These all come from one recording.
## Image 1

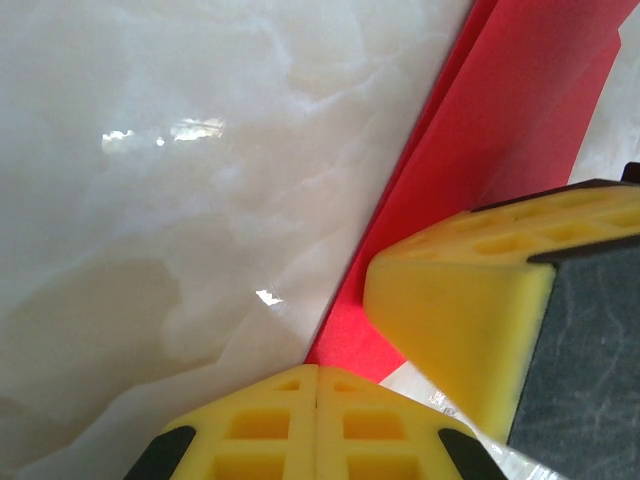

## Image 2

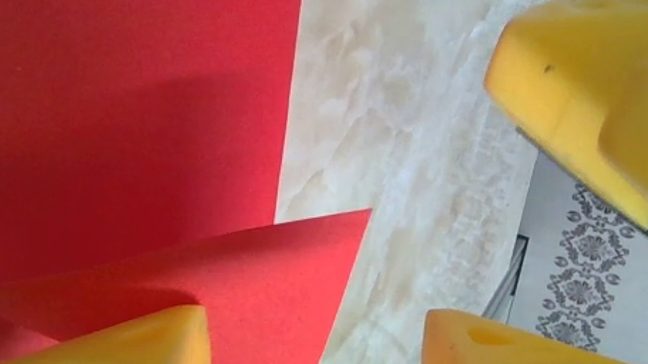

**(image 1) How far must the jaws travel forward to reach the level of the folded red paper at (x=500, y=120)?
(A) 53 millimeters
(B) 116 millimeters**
A

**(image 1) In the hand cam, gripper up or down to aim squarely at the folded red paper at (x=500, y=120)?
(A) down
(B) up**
B

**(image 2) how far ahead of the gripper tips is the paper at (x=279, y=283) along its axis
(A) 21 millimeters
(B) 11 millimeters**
B

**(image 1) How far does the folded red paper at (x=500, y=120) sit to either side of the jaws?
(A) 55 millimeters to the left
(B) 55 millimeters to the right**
B

